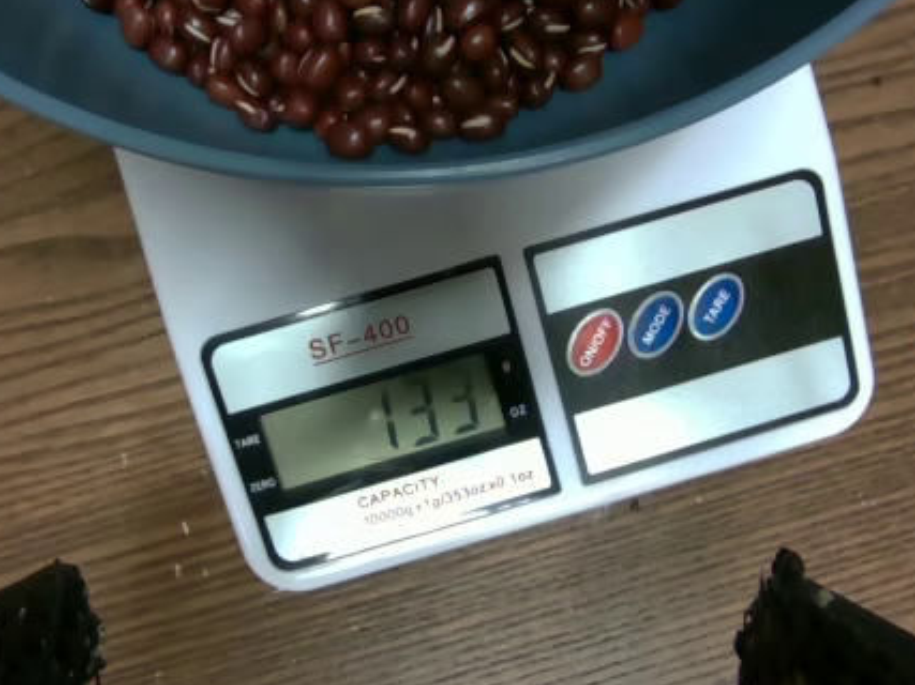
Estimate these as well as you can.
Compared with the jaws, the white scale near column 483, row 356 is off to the right.
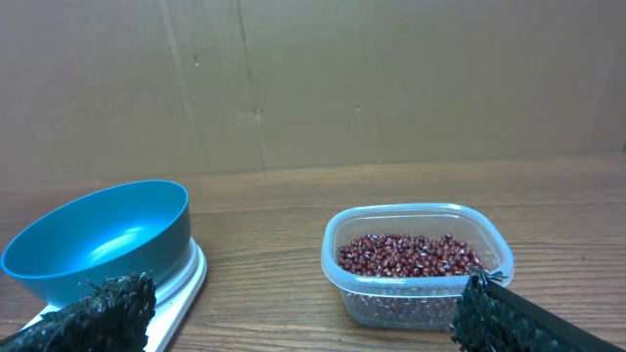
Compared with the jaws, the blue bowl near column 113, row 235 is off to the left.
